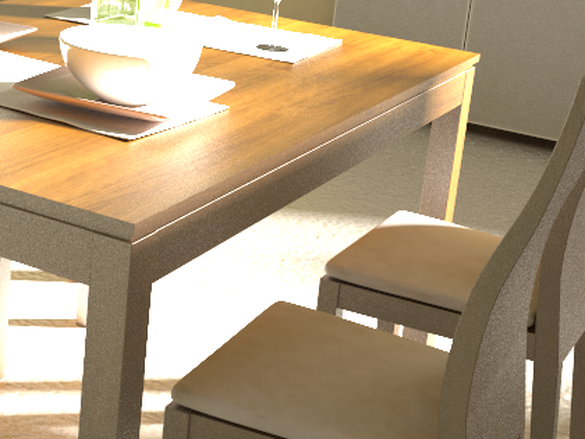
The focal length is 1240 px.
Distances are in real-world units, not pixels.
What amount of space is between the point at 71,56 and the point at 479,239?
0.99 metres

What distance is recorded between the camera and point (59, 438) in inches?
99.8

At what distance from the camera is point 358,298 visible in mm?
2326

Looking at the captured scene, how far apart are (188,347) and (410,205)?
141 centimetres

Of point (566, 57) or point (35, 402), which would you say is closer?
point (35, 402)

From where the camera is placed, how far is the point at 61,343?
115 inches

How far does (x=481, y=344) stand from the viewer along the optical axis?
1628mm

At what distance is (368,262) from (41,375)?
2.84ft

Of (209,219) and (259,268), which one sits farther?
(259,268)

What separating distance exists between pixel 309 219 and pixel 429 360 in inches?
78.9

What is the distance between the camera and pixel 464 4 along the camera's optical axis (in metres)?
5.02

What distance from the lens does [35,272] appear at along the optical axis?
3.30 meters

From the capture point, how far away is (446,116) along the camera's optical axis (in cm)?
273

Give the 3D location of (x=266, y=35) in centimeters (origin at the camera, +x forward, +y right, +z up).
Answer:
(266, -5, 40)

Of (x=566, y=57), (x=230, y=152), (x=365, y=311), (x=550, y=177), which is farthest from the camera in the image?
(x=566, y=57)

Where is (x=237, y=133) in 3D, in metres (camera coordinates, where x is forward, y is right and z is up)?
(1.93, -0.09, 0.13)

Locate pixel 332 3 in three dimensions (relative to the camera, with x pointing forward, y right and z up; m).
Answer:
(5.62, 0.18, 0.98)

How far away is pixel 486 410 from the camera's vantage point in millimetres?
1765

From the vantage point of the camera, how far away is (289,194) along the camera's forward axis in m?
1.94

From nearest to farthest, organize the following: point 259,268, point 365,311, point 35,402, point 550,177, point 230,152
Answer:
1. point 550,177
2. point 230,152
3. point 365,311
4. point 35,402
5. point 259,268

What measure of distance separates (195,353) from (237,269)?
556 millimetres

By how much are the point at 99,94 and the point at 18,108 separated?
13 centimetres

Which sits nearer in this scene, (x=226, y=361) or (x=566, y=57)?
(x=226, y=361)
